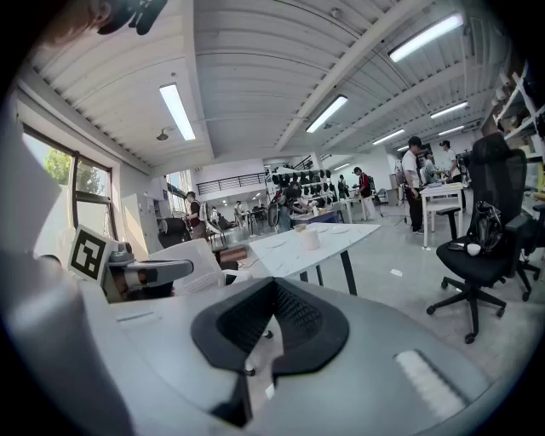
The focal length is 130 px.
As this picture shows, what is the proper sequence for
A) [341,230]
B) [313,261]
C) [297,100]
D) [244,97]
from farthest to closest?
[297,100]
[244,97]
[341,230]
[313,261]

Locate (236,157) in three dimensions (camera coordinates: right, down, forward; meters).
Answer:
(-1.133, -1.646, 3.510)

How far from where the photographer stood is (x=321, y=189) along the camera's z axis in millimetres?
3670

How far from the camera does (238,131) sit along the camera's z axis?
2.635m

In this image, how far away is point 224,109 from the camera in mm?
1838

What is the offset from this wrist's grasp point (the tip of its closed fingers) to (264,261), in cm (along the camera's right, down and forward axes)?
(-4.6, 18.0, 50.9)

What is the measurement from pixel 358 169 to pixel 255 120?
312.2cm

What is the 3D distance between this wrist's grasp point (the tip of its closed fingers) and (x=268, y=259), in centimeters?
54.3

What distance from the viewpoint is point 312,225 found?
3.953 ft

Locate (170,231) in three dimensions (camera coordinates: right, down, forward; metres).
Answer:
(-1.064, 0.175, 1.099)

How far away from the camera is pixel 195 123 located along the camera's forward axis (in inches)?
75.72

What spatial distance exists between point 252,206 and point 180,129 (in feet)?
12.138

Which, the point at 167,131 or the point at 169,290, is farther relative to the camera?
the point at 167,131

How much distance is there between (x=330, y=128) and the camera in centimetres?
316.6

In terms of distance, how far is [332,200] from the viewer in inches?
148.19

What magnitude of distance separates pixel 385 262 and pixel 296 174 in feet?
9.452

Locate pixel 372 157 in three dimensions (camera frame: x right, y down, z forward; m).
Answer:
(3.957, -2.282, 4.246)

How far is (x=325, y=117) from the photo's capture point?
2.146 m

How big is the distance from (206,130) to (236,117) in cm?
62.3

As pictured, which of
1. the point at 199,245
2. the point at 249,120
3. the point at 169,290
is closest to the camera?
the point at 169,290

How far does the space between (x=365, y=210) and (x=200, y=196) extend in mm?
5536

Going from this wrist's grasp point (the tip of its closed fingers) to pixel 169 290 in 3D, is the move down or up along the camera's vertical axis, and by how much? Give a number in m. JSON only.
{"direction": "down", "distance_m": 0.081}

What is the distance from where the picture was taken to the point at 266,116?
2301 millimetres

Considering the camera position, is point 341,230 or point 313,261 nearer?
point 313,261

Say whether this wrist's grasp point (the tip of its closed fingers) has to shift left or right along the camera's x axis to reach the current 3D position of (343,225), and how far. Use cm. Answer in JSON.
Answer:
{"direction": "right", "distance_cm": 53.0}

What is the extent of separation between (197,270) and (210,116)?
99.96 inches

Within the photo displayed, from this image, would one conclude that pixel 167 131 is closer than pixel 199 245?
No
